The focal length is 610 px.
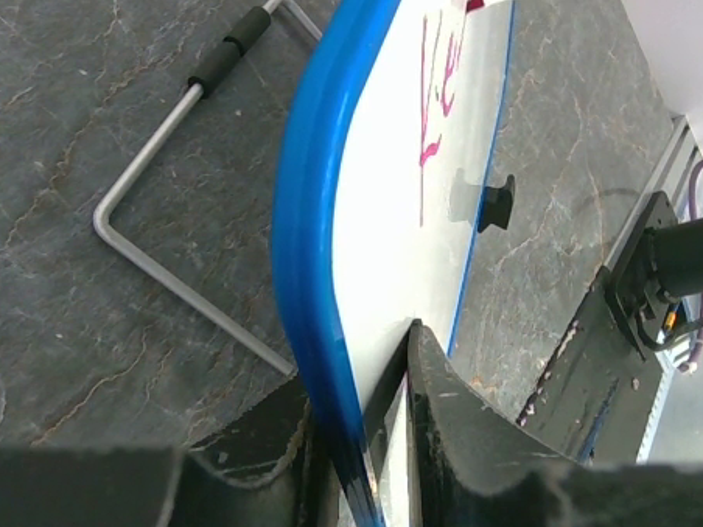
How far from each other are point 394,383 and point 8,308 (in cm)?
12.5

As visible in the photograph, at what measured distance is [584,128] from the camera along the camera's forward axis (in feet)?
1.68

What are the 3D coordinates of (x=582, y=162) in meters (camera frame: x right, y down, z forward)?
(0.190, -0.083, 0.492)

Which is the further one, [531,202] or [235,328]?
[531,202]

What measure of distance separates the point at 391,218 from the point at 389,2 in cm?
3.2

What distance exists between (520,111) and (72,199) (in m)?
0.33

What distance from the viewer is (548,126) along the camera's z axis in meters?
0.46

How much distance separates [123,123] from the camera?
0.731 ft

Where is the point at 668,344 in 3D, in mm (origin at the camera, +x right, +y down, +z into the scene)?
(270, 69, 505)

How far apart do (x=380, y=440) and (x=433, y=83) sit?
6.8cm

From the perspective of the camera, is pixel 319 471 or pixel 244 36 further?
pixel 244 36

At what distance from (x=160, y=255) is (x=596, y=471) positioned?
0.20 meters

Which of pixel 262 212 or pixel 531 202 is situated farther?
pixel 531 202

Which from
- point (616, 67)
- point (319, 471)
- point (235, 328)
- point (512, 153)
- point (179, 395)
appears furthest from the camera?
point (616, 67)

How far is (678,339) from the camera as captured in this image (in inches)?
20.78

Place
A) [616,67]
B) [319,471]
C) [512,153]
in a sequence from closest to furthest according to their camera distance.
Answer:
[319,471]
[512,153]
[616,67]

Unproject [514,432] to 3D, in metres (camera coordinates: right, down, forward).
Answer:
(0.023, 0.024, 0.085)

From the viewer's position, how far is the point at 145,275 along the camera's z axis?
21.5cm

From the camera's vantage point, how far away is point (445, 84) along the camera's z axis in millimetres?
127

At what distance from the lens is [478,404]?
9.7cm

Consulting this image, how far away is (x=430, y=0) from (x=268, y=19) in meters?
0.20

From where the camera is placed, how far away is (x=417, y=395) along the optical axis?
0.332 ft

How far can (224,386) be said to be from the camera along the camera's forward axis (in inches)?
8.93
